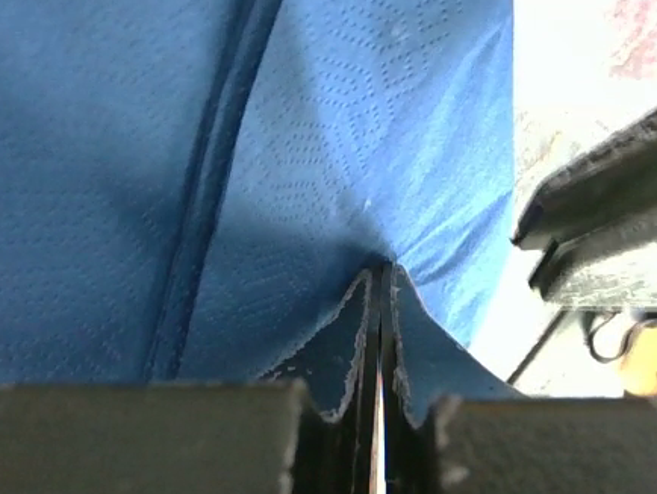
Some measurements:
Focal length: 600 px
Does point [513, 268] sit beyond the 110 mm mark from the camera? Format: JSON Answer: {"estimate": true}
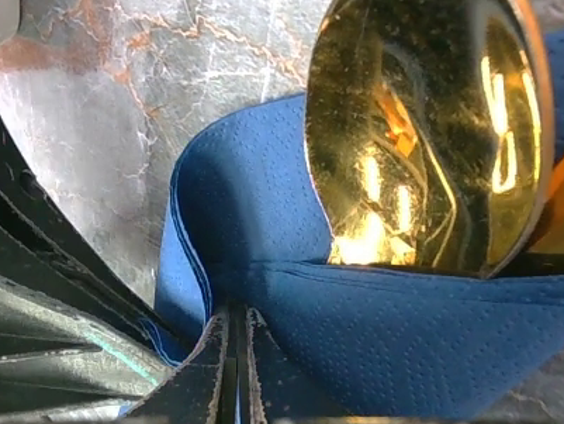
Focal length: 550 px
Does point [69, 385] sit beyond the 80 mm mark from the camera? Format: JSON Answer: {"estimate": true}
